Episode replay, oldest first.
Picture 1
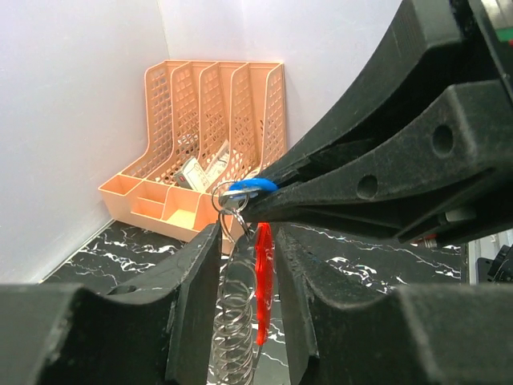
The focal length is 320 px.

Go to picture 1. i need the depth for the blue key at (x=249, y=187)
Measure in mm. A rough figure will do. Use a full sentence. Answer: The blue key at (x=249, y=187) is at a depth of 148 mm.
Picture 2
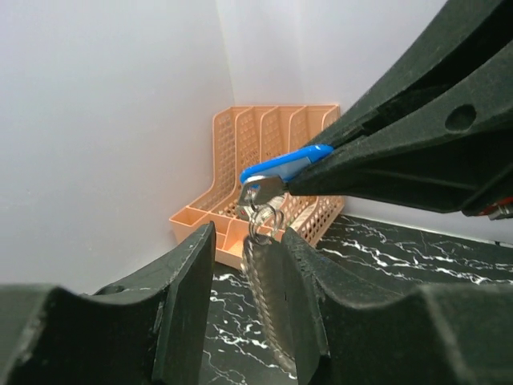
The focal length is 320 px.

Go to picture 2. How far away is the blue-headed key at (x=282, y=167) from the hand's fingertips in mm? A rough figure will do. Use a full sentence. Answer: The straight-line distance between the gripper tips and the blue-headed key at (x=282, y=167) is 36 mm.
